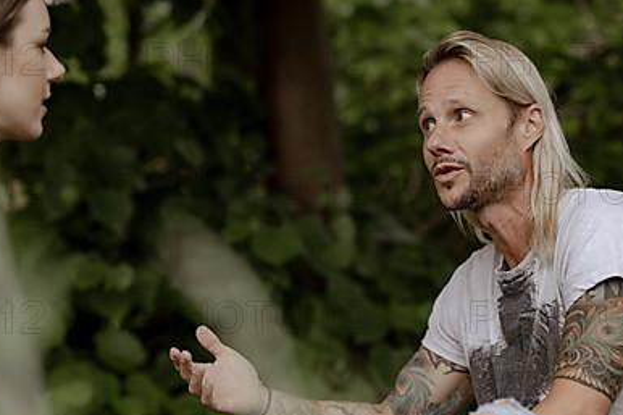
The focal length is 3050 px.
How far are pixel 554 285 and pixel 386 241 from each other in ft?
13.2

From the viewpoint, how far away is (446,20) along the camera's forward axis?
417 inches

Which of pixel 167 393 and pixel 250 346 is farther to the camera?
pixel 167 393

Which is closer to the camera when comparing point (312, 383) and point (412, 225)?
point (312, 383)

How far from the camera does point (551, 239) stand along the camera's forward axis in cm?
493

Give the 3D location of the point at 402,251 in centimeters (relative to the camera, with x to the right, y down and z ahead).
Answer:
(26, 13, 883)

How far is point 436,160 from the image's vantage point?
5139mm

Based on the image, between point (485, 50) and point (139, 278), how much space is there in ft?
10.4

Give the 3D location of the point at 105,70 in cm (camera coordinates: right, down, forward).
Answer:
(-60, -40, 889)

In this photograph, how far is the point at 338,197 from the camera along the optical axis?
8.92 m

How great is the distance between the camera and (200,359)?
8097mm

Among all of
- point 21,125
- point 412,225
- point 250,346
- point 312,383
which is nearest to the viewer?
point 21,125

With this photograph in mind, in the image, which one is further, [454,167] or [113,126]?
[113,126]

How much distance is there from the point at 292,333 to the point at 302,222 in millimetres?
337

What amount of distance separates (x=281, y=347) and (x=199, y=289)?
269mm

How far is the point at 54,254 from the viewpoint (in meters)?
8.17

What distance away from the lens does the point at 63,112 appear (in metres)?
8.34

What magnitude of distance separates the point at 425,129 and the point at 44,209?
3027 millimetres

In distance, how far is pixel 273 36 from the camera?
921cm

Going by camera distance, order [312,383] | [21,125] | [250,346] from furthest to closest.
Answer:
1. [312,383]
2. [250,346]
3. [21,125]

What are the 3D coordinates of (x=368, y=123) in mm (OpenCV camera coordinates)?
(199, -291, 10568)

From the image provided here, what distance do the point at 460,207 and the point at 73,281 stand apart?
3.09 metres

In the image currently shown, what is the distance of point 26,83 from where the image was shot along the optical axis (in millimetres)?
4389
